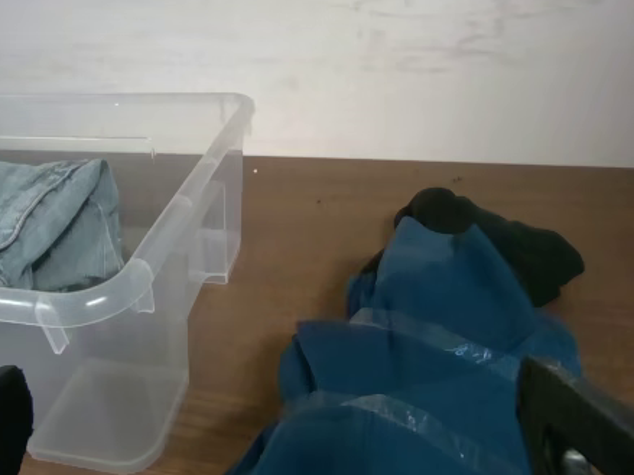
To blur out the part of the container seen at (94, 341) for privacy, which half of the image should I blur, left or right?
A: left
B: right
A
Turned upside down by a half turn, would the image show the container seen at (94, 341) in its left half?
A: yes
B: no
B
